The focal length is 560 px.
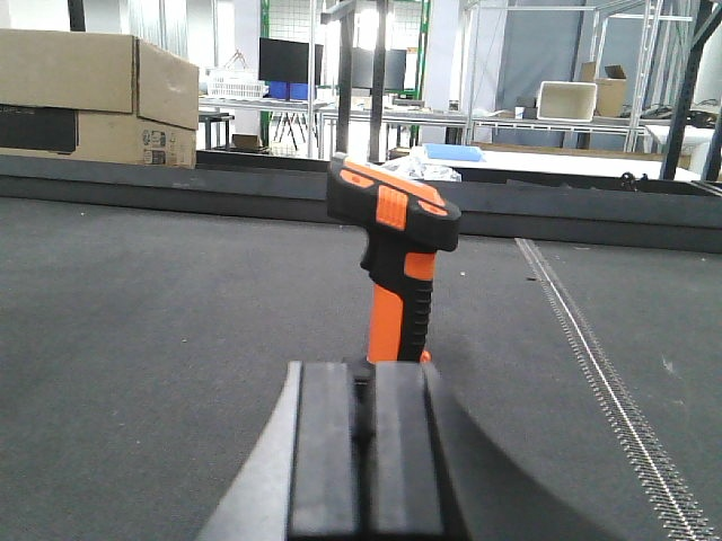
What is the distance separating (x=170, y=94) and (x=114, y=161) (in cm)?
18.6

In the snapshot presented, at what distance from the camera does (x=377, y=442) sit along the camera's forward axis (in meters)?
0.09

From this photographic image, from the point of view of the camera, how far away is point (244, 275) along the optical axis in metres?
0.70

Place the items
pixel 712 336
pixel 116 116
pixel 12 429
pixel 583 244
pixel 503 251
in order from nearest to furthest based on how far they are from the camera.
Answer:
1. pixel 12 429
2. pixel 712 336
3. pixel 503 251
4. pixel 583 244
5. pixel 116 116

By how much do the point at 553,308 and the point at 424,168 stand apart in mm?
1157

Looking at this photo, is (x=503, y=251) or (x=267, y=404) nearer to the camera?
(x=267, y=404)

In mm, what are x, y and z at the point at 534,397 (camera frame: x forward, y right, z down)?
(458, 142, 117)

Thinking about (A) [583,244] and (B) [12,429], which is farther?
(A) [583,244]

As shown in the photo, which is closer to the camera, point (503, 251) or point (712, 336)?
point (712, 336)

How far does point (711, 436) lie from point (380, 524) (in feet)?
1.44

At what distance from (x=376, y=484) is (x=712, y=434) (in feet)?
1.44

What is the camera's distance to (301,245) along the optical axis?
2.752ft

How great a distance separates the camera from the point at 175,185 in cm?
98.8

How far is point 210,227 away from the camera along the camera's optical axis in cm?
91.2

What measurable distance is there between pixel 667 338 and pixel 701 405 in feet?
0.42

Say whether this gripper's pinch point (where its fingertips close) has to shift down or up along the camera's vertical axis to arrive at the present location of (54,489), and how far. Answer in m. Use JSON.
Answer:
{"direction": "down", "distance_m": 0.110}

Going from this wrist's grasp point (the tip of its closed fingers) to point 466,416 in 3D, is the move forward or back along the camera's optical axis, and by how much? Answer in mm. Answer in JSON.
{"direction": "back", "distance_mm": 25}

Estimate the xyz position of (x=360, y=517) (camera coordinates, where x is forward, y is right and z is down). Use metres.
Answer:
(0.074, 0.000, 0.035)

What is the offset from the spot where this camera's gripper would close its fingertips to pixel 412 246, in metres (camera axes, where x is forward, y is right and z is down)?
(0.280, 0.037, -0.036)

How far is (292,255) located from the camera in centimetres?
79.0

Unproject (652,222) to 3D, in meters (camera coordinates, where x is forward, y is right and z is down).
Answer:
(0.890, 0.463, -0.052)

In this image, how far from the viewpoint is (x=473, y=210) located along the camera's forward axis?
0.93 m

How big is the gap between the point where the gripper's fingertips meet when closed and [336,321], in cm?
46.5

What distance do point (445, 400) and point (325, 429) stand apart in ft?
0.07

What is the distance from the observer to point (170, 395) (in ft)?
1.44

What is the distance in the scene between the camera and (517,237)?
92.6 centimetres

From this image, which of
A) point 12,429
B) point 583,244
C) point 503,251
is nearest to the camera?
point 12,429
